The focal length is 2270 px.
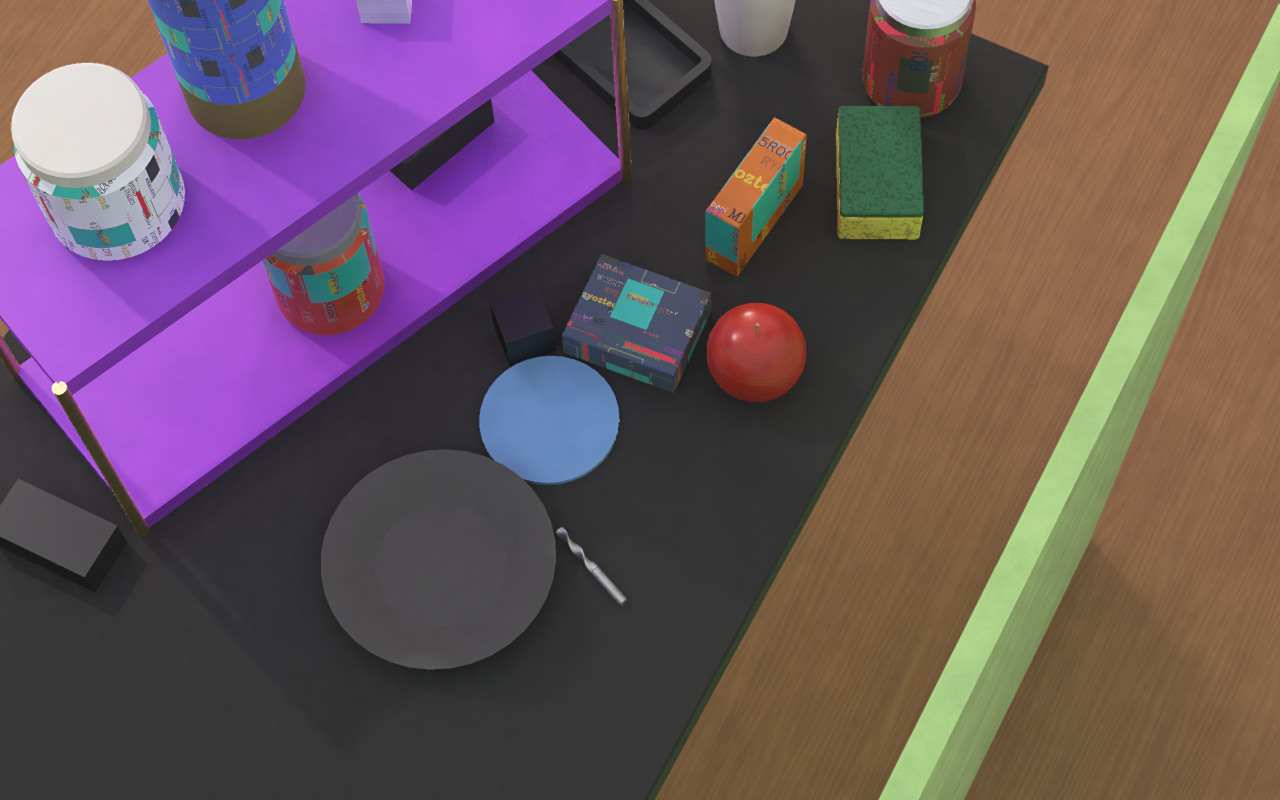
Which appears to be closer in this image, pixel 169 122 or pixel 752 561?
pixel 169 122

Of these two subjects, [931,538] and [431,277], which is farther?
[931,538]

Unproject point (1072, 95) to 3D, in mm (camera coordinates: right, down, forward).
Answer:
(496, -349, 2600)

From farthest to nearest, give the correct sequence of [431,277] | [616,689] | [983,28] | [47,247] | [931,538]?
[983,28]
[931,538]
[431,277]
[616,689]
[47,247]

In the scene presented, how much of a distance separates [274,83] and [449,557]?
0.347 meters

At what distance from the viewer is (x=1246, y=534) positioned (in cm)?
236.3

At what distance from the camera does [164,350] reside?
1.588 meters

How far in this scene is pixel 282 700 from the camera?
4.897 feet

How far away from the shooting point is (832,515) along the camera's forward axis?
7.821 ft

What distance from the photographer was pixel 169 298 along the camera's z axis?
4.486 feet

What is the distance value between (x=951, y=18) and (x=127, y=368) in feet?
2.042

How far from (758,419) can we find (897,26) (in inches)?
11.42

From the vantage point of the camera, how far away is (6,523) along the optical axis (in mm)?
1520

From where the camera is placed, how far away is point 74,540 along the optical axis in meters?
1.514

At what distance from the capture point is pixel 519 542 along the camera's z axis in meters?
1.526

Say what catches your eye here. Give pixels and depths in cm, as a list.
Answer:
- jar [97, 161]: 129.4 cm
- coaster [549, 420]: 157.1 cm

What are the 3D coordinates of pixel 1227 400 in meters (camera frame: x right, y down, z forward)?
(0.629, 0.001, 2.430)

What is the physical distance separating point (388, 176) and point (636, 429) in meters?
0.267
